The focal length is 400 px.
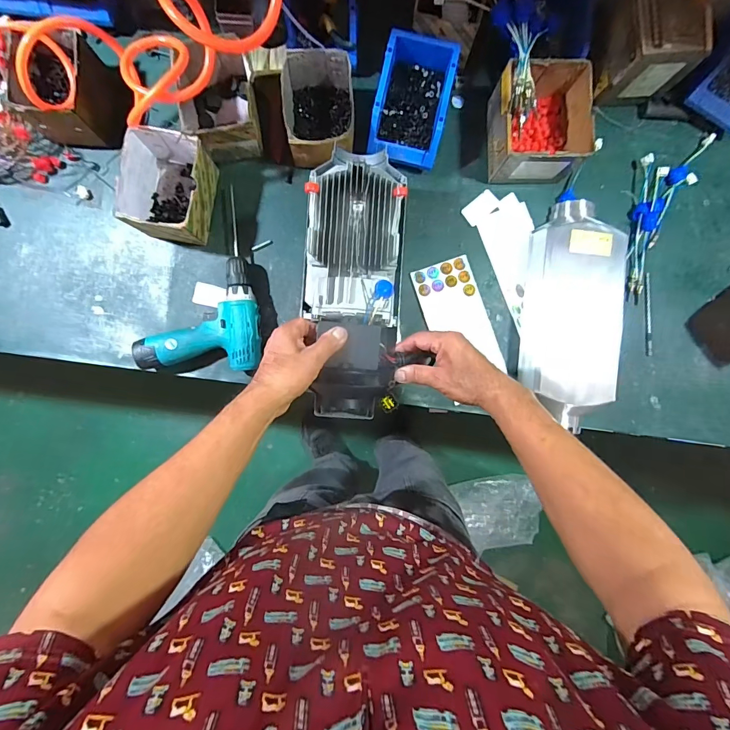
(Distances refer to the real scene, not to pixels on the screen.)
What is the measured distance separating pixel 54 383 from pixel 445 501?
1.415 metres

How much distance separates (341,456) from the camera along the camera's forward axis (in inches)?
48.84

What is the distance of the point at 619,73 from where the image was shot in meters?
0.615

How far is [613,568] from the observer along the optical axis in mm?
340

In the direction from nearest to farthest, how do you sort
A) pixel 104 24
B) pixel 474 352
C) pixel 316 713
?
pixel 316 713 < pixel 474 352 < pixel 104 24

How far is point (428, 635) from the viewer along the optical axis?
23.1cm

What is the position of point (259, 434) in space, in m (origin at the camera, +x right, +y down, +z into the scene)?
(-0.115, 0.074, 0.433)

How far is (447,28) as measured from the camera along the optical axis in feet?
1.957

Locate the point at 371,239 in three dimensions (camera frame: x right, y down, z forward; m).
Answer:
(0.009, -0.164, 0.511)

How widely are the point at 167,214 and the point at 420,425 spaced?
1.033m

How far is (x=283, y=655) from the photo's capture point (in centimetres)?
22.8

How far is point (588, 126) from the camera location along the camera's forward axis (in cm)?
59.8

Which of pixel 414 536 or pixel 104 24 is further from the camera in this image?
pixel 104 24

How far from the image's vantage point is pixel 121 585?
31.1 cm

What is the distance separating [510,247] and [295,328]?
431 millimetres

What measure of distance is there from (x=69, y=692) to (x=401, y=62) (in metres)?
0.847

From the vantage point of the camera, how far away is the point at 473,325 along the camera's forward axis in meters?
0.686

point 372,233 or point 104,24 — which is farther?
point 104,24

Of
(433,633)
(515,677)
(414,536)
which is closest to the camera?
(515,677)

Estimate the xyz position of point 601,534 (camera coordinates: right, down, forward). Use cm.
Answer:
(20.7, 14.7, 35.2)

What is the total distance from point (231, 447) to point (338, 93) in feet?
2.025

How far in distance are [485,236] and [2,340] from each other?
2.822ft

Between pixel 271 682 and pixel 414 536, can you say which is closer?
pixel 271 682
